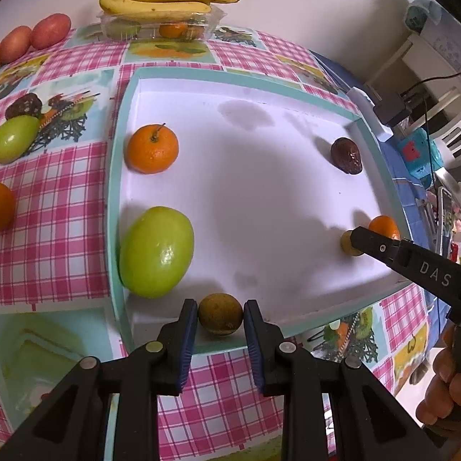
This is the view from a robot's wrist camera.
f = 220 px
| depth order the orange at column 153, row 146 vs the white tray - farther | The white tray. |
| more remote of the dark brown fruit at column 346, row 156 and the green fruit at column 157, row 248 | The dark brown fruit. |
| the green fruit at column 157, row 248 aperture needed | 37 millimeters. |
